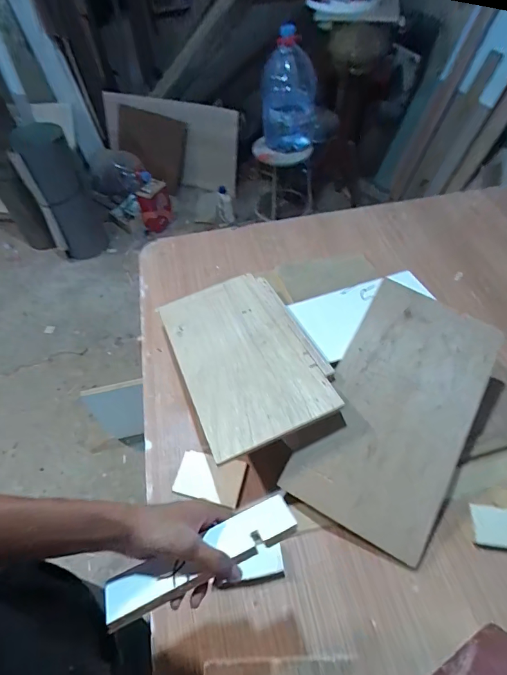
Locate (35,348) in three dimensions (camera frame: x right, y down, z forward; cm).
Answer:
(-99.7, 5.2, 175.6)

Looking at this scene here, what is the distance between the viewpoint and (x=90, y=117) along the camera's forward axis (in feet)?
6.931

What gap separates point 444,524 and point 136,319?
151.9 centimetres

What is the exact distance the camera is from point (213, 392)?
0.674m

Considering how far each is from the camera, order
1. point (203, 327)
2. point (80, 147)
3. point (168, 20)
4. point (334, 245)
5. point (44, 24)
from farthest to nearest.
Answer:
1. point (80, 147)
2. point (168, 20)
3. point (44, 24)
4. point (334, 245)
5. point (203, 327)

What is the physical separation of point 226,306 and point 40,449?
1140 millimetres

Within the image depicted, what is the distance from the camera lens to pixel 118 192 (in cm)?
229.8

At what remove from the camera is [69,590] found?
17.35 inches

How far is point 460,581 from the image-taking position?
55.3cm

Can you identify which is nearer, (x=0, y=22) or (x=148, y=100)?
(x=0, y=22)

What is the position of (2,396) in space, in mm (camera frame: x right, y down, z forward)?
(-1063, 252, 1623)

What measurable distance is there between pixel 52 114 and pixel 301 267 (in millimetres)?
2077

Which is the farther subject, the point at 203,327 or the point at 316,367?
the point at 203,327

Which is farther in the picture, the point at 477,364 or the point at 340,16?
the point at 340,16

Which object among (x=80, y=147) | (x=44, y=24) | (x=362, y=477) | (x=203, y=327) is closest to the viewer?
(x=362, y=477)

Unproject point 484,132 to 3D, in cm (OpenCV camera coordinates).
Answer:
(106.1, -94.5, 176.3)

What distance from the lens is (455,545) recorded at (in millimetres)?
583

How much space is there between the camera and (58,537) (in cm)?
35.7

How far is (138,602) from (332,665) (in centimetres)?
30.0

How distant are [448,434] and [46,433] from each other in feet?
4.823

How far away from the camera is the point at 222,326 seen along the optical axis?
77.9 centimetres

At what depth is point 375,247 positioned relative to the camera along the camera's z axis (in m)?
1.030

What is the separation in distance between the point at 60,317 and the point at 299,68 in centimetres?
151.2
